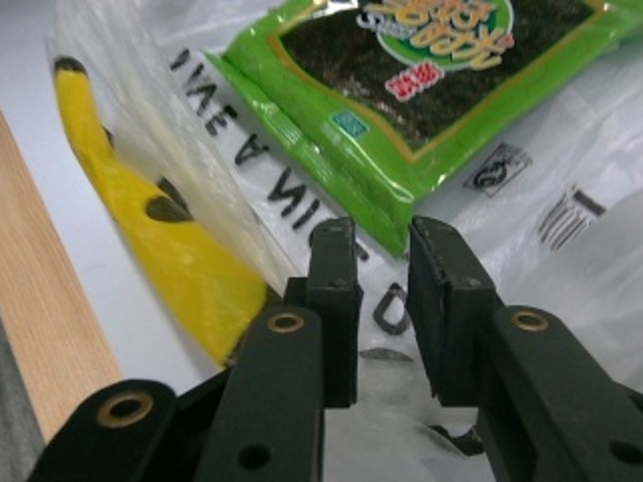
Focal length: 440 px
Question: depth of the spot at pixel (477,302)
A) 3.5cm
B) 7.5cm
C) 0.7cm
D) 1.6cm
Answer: B

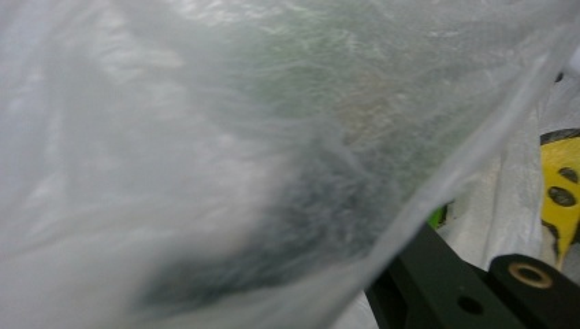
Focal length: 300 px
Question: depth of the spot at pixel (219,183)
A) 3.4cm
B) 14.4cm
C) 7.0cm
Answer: B

